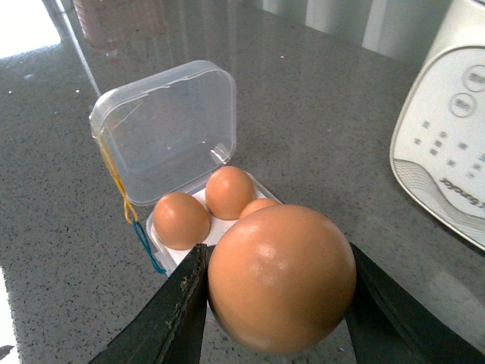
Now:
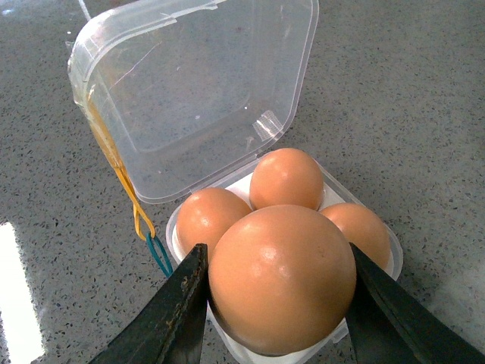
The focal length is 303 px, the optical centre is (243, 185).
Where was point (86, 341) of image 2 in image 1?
[89, 305]
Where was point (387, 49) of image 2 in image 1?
[323, 97]
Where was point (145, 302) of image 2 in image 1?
[132, 278]
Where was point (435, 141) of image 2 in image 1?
[351, 163]
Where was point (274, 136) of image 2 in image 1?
[223, 160]
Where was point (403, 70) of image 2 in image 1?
[333, 112]
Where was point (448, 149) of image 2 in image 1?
[359, 168]
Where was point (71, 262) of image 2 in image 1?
[78, 254]
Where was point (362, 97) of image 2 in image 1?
[300, 133]
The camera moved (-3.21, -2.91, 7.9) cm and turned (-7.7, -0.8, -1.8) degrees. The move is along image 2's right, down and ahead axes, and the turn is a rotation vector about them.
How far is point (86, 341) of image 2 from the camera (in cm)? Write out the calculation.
Match in image 1: (89, 305)
Lens distortion: small
Without the rotation = (89, 305) rotated by (7.7, 0.8, 1.8) degrees = (98, 255)
Disparity in y = 255 - 341 = -86 px
Pixels from centre = 255 - 185 = 70 px
Depth = (focal length * move down - pixels from centre * move ahead) / disparity = (303 * (-2.91) - 70 * 7.9) / (-86) = (-881.73 - 553) / (-86) = -1434.73 / (-86) = 16.7 cm
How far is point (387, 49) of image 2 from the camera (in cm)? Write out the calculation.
Match in image 1: (323, 97)
Lens distortion: small
Without the rotation = (323, 97) rotated by (7.7, 0.8, 1.8) degrees = (335, 53)
Disparity in x = 335 - 387 = -52 px
Pixels from centre = 335 - 243 = 92 px
Depth = (focal length * move right - pixels from centre * move ahead) / disparity = (303 * (-3.21) - 92 * 7.9) / (-52) = (-972.63 - 726.8) / (-52) = -1699.43 / (-52) = 32.7 cm
